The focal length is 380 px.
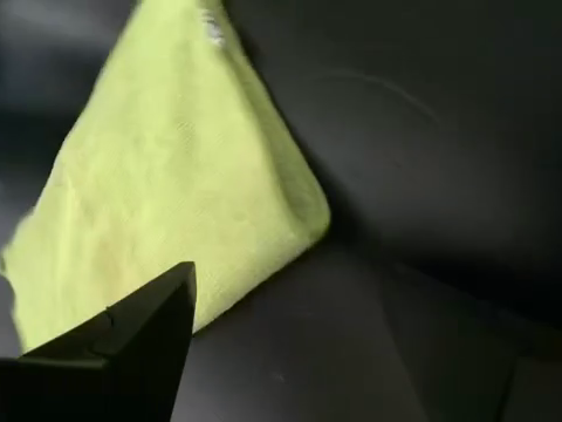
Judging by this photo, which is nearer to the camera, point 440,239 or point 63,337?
point 63,337

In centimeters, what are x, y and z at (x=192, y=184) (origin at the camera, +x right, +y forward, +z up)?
(-4.1, 17.3, 1.2)

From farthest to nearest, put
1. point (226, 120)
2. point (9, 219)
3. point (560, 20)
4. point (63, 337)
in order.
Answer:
point (9, 219), point (226, 120), point (560, 20), point (63, 337)

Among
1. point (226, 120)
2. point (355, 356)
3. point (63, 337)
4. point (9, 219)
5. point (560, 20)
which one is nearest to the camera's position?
point (63, 337)

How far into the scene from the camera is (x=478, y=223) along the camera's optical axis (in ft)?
0.363

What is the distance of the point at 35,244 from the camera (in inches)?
10.32

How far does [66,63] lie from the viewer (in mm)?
257

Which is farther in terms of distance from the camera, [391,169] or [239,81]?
[239,81]

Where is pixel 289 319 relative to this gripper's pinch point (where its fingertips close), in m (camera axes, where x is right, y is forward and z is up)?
(0.001, 0.038, -0.022)

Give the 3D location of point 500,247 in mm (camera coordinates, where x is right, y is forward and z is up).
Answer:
(60, 108, -10)

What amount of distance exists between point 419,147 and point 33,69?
1.020 ft

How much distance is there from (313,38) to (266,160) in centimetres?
4.8

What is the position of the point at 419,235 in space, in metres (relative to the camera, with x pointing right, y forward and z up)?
(0.043, 0.120, -0.007)

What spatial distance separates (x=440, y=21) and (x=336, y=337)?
107 millimetres

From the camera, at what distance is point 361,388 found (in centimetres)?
13.1

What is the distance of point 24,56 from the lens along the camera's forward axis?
302 mm

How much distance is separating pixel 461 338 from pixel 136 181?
0.169m

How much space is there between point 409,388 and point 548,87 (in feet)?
0.309

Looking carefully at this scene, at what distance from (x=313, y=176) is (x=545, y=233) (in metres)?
0.071

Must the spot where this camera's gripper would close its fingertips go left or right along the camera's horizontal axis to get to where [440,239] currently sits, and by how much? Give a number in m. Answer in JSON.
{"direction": "right", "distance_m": 0.045}

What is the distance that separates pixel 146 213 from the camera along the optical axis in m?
0.191

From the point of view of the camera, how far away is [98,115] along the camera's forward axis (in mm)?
214

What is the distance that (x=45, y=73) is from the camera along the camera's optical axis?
0.278 metres

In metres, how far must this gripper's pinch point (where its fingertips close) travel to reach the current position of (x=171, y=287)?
0.038

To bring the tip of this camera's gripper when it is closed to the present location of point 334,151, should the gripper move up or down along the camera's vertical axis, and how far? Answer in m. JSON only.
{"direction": "up", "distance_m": 0.041}

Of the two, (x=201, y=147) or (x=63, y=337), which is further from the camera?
(x=201, y=147)

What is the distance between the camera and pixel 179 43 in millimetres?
177
